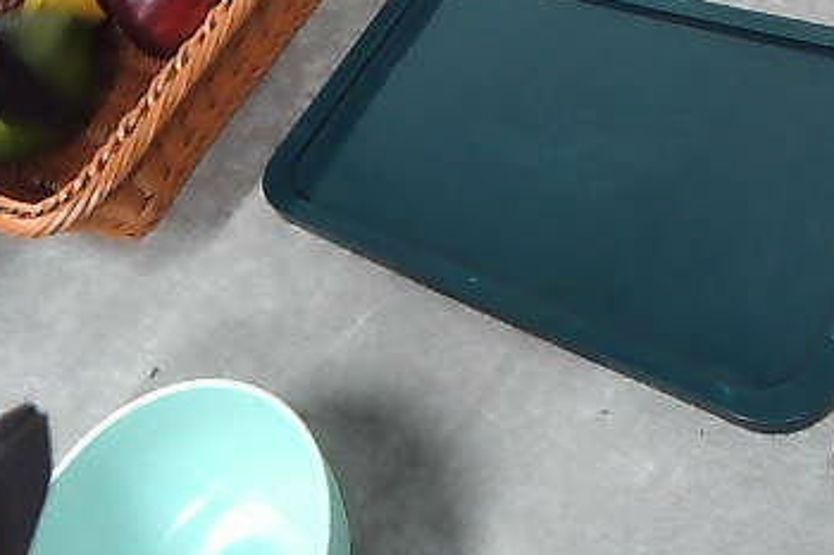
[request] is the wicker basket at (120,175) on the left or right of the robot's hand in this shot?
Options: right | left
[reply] left
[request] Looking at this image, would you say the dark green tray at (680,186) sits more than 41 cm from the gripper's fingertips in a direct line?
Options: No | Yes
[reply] No
